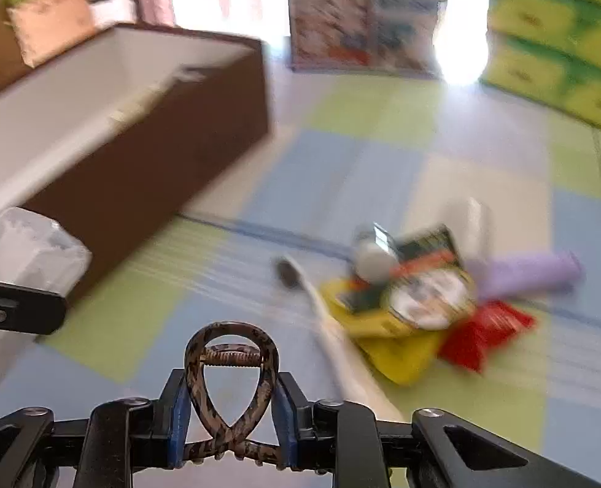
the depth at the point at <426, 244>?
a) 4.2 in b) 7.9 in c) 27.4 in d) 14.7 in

d)

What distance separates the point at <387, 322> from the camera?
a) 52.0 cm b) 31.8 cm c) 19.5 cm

b)

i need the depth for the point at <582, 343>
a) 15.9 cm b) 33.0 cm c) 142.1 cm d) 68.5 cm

b)

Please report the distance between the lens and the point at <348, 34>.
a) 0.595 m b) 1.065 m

a)

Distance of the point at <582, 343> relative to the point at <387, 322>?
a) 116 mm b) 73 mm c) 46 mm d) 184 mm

d)

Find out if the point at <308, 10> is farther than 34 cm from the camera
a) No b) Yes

b)

